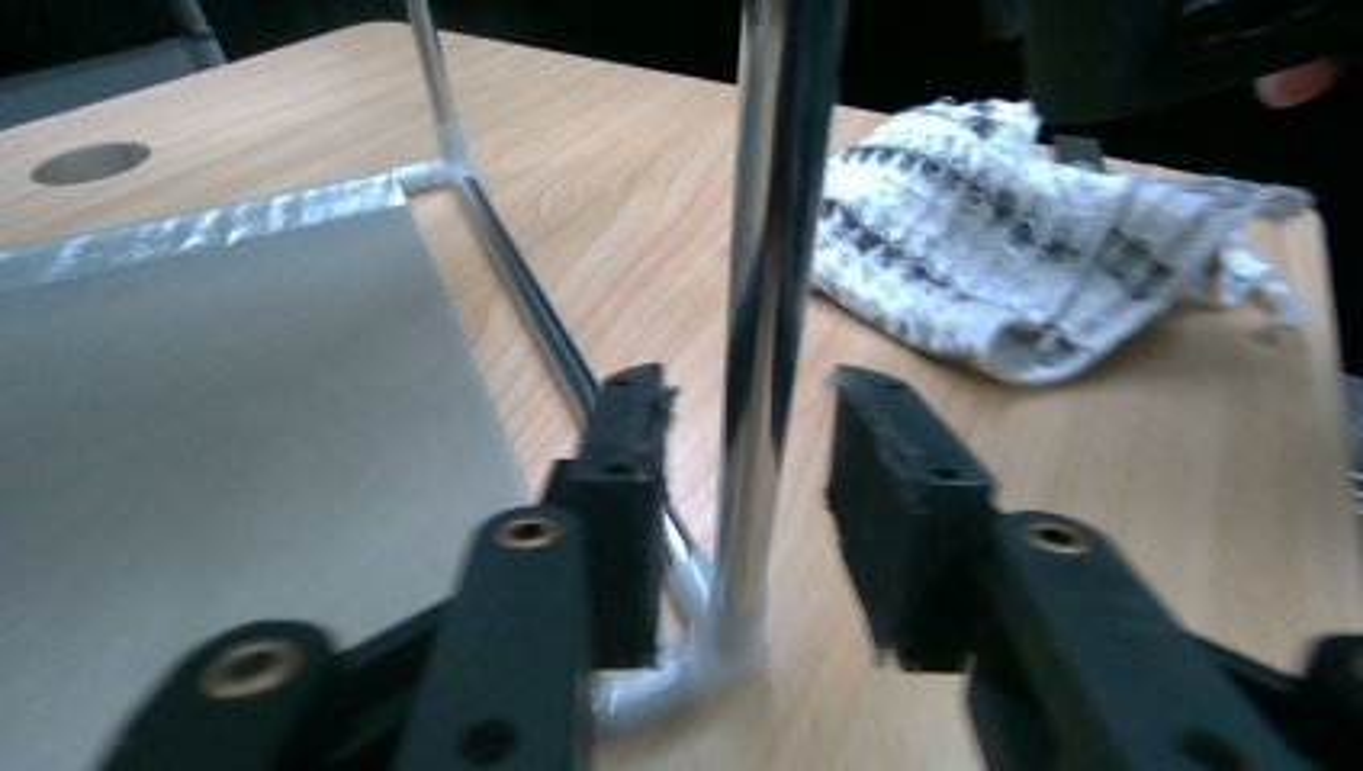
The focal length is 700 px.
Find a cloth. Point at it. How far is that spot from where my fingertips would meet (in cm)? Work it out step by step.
Where the fingertips would meet: pixel (742, 433), depth ≈ 11.4 cm
Cloth: pixel (1010, 258), depth ≈ 22.4 cm
Ahead = object depth - fingertip depth = 22.4 - 11.4 = 11.0 cm
Right of the fingertips ≈ 9.6 cm
Down from the fingertips ≈ -4.9 cm
Total distance = sqrt(ahead^2 + right^2 + down^2) = sqrt(11.0^2 + 9.6^2 + (-4.9)^2) = 15.4 cm
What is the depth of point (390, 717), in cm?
6.3
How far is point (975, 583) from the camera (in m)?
0.07
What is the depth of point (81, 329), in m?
0.24
